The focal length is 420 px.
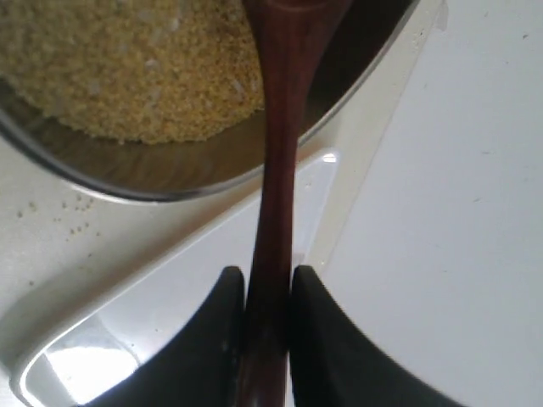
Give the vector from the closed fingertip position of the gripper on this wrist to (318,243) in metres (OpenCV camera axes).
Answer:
(0.058, 0.036, 0.371)

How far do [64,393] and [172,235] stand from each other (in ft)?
0.393

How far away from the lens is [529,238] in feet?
1.161

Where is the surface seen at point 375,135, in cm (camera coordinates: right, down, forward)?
(10.2, -4.9, 40.3)

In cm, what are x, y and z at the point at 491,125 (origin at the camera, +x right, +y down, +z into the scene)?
(17.9, -4.8, 34.0)

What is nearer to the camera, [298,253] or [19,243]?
[19,243]

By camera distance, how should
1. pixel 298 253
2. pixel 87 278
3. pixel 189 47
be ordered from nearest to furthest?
pixel 189 47
pixel 87 278
pixel 298 253

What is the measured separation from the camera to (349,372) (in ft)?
0.227

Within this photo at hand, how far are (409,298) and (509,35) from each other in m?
0.314

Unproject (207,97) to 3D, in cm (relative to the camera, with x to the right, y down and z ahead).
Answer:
(-1.8, -2.5, 12.1)

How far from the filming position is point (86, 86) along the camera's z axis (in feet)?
0.289

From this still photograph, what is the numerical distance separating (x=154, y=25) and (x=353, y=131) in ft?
0.904

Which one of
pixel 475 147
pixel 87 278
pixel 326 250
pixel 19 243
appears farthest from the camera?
pixel 326 250

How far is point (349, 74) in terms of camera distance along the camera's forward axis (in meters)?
0.137

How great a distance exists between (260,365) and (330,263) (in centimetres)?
51.2

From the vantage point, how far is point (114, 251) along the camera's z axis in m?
0.212

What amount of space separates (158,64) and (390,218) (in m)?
0.405

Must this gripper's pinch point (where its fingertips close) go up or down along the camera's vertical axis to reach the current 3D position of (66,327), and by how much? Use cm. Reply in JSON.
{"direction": "down", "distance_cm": 3.7}

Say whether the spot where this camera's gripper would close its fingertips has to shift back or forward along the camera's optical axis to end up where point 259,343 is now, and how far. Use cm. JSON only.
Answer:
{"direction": "back", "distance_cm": 2.2}

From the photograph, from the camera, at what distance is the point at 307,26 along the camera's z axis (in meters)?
0.106

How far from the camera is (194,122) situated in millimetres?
121

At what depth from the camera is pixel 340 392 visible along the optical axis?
6.3 centimetres

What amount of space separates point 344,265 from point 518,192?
27.2cm

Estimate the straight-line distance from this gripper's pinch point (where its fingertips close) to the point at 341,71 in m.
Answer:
0.075

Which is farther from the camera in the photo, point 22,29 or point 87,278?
point 87,278

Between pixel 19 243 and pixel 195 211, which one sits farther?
pixel 195 211

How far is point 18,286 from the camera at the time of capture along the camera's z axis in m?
0.178
